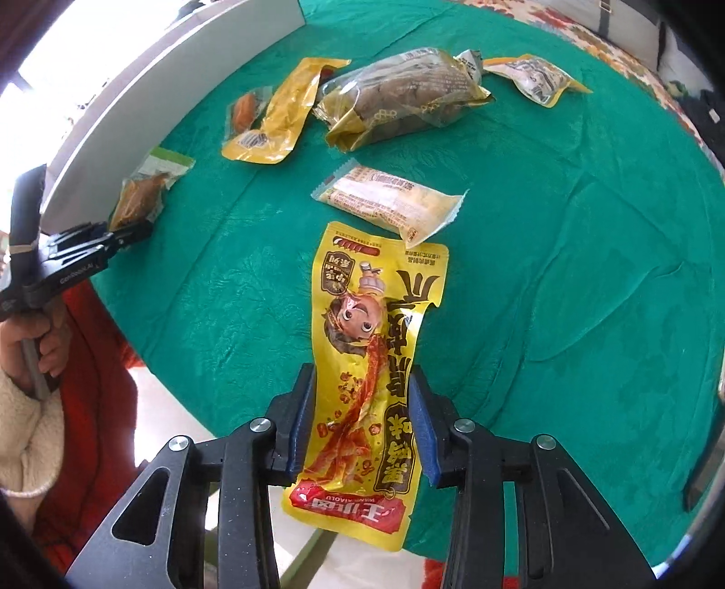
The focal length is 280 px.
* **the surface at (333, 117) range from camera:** 172 mm.
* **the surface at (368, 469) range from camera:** 102 mm.
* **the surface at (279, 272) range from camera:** 174 mm.
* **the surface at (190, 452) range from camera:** 62 mm.
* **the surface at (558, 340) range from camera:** 135 mm.
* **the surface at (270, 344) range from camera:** 162 mm.
